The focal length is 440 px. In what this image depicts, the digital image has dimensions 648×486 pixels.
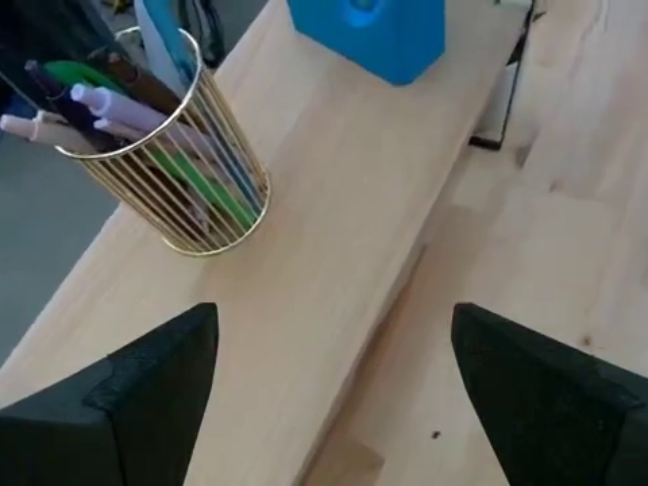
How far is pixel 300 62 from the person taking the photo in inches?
12.52

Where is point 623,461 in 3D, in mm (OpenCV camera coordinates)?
(40, 29, 60)

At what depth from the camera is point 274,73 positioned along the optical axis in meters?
0.32

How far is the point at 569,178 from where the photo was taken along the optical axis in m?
0.40

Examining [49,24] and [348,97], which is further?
[348,97]

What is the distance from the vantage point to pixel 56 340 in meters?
0.26

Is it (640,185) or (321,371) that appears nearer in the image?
(321,371)

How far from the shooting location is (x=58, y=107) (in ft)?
0.51

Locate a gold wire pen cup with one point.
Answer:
(177, 150)

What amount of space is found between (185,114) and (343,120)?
0.415 ft

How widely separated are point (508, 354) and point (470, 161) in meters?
0.37

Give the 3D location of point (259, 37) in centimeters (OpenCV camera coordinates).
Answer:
(-5.1, -16.1, 34.0)

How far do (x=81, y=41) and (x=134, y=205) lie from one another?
0.273 ft

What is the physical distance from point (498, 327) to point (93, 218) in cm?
178.3

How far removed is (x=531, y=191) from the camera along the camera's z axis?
0.40m

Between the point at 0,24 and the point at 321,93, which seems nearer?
the point at 0,24

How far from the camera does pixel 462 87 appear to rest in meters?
0.28

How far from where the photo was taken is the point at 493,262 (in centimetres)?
37.7
